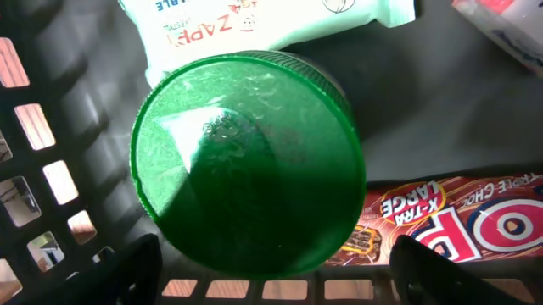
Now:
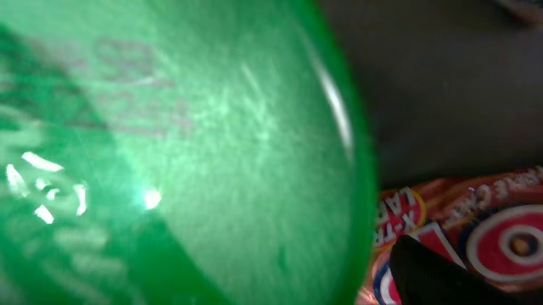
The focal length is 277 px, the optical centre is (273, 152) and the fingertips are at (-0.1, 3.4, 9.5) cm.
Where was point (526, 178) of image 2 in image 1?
[522, 180]
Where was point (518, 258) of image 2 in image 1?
[510, 235]
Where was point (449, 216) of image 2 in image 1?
[463, 203]
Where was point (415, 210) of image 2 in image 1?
[438, 197]
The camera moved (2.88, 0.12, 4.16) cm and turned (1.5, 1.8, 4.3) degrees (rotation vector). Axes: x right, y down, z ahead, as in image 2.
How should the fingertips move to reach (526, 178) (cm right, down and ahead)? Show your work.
Match in image 1: (522, 180)
Lens distortion: small, but the point shifts too little to triangulate reliably
Estimated depth ~ 9.2 cm
Right of the camera = (x - centre x) * depth / focal length = (526 - 273) * 9.2 / 277 = 8.4 cm
Down from the camera = (y - centre y) * depth / focal length = (178 - 152) * 9.2 / 277 = 0.9 cm
Offset = (right, down, depth) - fingertips = (8.4, 0.9, 9.2) - (-0.1, 3.4, 9.5) = (8.5, -2.5, -0.3) cm
Between the fingers? no
